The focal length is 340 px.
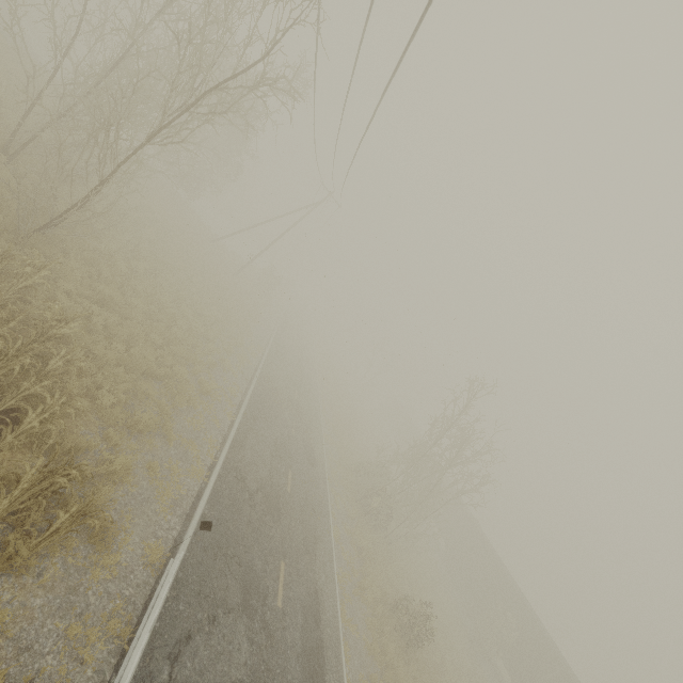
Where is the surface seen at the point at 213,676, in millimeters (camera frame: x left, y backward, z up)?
(2648, -7090, -6946)

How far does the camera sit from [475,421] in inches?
785

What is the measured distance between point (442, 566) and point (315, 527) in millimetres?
25447

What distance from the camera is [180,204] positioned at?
29.4 metres

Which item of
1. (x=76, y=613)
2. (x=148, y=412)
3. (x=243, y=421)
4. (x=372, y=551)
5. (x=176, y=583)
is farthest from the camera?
(x=372, y=551)

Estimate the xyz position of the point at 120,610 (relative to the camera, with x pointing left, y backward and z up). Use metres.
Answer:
(4.23, -6.52, -5.14)

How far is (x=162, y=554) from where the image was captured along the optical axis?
315 inches

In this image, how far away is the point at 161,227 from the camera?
21891 mm

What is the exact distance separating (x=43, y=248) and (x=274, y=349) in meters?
18.6

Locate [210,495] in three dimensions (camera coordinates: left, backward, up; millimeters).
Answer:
(4031, -10531, -4756)

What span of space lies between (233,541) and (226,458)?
10.2 feet

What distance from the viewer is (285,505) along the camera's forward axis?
1395 centimetres

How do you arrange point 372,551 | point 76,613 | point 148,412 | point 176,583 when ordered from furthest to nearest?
point 372,551 > point 148,412 > point 176,583 > point 76,613

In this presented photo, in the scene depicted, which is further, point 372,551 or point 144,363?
point 372,551

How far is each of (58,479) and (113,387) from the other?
14.2 feet

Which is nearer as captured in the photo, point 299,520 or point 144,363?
point 144,363

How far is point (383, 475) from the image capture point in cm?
2305

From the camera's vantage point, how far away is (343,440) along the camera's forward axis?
1178 inches

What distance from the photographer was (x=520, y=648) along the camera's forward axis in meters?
25.2

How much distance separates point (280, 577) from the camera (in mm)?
10836

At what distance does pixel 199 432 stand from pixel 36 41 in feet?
107

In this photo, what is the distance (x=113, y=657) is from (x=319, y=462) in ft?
50.5
